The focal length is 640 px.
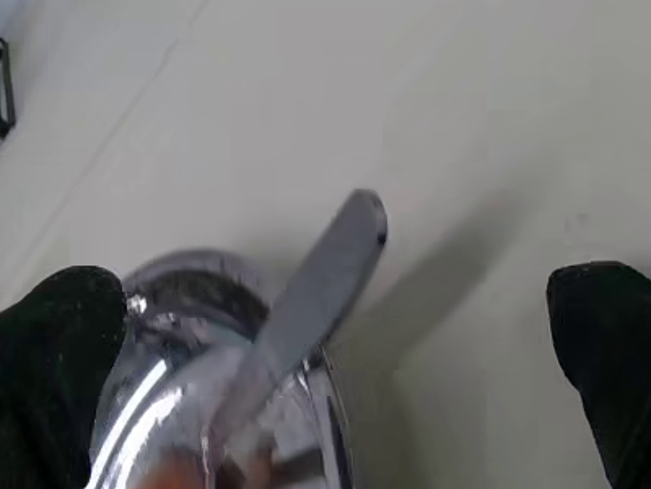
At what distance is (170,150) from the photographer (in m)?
0.24

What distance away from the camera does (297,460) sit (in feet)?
0.43

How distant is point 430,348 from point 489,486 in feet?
0.09

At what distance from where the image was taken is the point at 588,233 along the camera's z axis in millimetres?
112

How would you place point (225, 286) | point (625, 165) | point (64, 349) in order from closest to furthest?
point (64, 349)
point (625, 165)
point (225, 286)

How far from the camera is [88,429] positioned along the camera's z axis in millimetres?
81

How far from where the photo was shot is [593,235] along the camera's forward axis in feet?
0.37

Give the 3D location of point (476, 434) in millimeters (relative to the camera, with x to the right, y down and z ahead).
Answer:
(25, 32, 109)

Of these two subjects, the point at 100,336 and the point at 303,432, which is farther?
the point at 303,432

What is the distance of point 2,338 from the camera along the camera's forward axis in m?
0.07

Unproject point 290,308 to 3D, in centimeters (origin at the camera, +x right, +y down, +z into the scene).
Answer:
(-0.6, 1.1, 10.8)

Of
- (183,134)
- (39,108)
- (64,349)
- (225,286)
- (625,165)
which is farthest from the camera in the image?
(39,108)

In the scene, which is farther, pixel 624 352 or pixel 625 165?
pixel 625 165

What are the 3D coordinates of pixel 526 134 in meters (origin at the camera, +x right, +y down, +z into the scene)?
(0.039, -0.021, 0.129)

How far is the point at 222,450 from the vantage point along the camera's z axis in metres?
0.15

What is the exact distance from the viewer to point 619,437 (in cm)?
8.1

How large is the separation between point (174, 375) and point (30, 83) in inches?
13.99

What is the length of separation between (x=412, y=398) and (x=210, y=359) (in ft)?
0.20

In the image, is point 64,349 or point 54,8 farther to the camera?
point 54,8

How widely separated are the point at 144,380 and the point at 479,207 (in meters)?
0.11

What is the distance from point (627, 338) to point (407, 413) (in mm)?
51

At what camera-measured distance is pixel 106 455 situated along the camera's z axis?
7.01 inches

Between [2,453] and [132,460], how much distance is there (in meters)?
0.12
